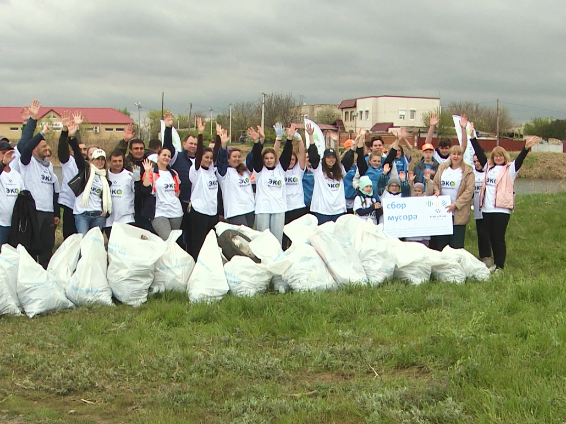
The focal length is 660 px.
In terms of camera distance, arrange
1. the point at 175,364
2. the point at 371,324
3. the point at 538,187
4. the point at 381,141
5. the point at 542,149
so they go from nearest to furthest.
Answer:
the point at 175,364
the point at 371,324
the point at 381,141
the point at 538,187
the point at 542,149

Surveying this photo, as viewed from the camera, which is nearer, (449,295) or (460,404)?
(460,404)

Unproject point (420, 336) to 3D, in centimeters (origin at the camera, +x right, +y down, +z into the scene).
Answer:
(107, 97, 517)

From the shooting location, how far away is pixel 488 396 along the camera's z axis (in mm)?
3950

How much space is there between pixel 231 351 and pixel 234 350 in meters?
0.05

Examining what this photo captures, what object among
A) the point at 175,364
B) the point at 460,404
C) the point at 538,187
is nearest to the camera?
the point at 460,404

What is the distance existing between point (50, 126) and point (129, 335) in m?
3.07

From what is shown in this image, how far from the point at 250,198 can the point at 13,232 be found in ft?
9.51

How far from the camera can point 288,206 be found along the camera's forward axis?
8848mm

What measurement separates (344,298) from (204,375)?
2.15 meters

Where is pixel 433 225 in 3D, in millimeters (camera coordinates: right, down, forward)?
(1958, 172, 8705)

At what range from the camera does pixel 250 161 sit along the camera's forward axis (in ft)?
27.6

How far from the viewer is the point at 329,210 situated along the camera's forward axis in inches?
351

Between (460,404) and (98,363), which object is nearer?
(460,404)

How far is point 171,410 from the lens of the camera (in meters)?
3.96

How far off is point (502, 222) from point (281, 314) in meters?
3.75

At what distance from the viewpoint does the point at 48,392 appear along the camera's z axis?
14.2 ft

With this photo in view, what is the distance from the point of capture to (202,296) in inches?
252

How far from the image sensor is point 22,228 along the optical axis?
6.99 meters

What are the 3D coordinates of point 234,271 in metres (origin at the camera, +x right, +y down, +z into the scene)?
(-0.50, 0.61, 6.64)

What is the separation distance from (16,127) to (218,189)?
69437 millimetres

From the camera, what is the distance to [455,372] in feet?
14.4

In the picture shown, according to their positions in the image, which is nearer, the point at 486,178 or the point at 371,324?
the point at 371,324
